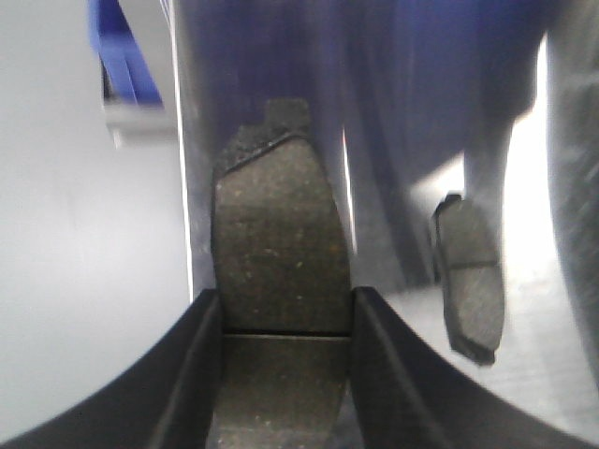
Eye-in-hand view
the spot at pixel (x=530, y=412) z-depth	0.289 m
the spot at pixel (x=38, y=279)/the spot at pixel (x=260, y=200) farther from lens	The spot at pixel (x=38, y=279)
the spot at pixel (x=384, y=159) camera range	0.353 m
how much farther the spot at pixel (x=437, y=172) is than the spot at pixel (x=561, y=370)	0.052 m
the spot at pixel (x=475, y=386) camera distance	0.075 m
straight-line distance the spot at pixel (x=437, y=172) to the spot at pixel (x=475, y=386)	0.291 m
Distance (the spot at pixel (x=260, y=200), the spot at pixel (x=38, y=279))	1.210 m
